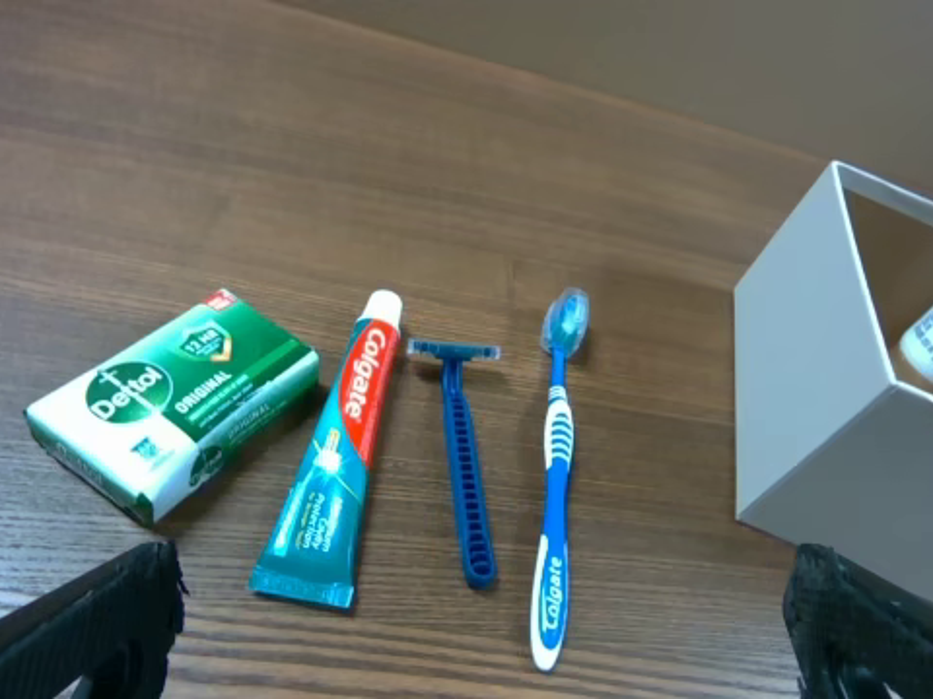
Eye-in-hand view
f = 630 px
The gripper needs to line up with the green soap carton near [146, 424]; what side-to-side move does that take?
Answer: left: 0.116 m
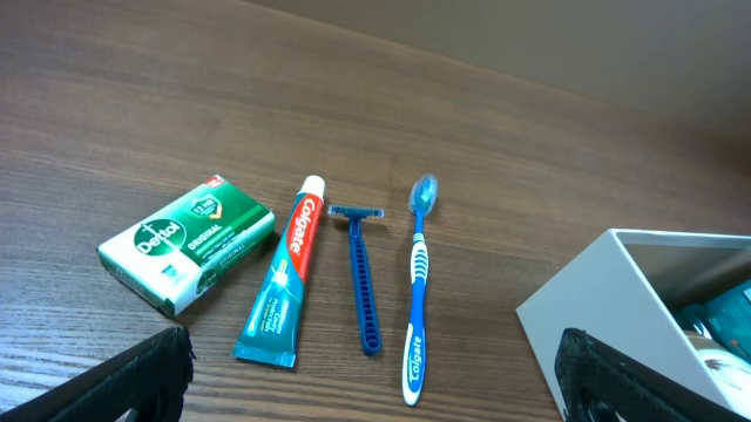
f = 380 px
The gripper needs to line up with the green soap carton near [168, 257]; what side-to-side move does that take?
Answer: left: 0.117 m
